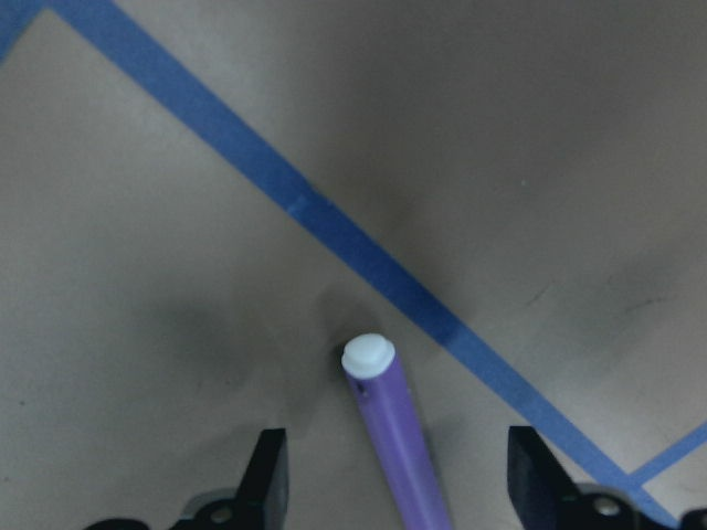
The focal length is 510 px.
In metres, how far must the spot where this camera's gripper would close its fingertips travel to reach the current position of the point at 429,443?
0.018

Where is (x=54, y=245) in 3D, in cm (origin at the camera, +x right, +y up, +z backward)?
(-7.4, 0.5, -12.6)

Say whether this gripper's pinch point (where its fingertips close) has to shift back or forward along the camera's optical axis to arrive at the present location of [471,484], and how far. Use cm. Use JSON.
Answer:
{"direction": "forward", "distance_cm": 2.6}

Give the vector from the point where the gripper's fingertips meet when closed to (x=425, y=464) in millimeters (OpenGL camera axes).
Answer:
(10, -6, -6)

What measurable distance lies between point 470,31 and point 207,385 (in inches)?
4.64

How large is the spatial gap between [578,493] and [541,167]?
0.079 metres

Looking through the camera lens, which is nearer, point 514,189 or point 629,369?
point 514,189

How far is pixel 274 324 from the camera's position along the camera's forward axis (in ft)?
0.473

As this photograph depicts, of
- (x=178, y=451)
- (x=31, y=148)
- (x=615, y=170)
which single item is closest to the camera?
(x=31, y=148)

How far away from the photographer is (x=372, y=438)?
6.25 inches

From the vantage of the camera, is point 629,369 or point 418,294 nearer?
point 418,294

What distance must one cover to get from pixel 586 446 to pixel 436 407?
0.205 ft

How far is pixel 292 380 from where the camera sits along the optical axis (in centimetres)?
15.4

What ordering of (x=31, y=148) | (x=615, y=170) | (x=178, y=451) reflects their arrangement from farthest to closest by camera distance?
(x=178, y=451)
(x=615, y=170)
(x=31, y=148)

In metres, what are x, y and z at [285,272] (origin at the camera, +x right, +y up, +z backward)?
(-0.019, -0.001, -0.137)

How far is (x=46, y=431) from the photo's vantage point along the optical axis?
0.498 feet

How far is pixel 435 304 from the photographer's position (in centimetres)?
14.8

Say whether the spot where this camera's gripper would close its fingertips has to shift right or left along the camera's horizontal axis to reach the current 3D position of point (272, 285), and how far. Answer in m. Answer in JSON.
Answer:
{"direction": "left", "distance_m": 0.035}

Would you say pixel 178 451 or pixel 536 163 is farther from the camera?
pixel 178 451

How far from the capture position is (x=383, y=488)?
18.1cm

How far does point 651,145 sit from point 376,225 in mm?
75

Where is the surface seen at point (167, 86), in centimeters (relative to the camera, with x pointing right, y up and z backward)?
(-4.2, 4.0, -11.3)

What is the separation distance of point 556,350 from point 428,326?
44 millimetres

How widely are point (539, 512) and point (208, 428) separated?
0.097m

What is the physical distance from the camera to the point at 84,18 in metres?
0.105

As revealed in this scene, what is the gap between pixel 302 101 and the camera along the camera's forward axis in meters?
0.118

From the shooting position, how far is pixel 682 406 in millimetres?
182
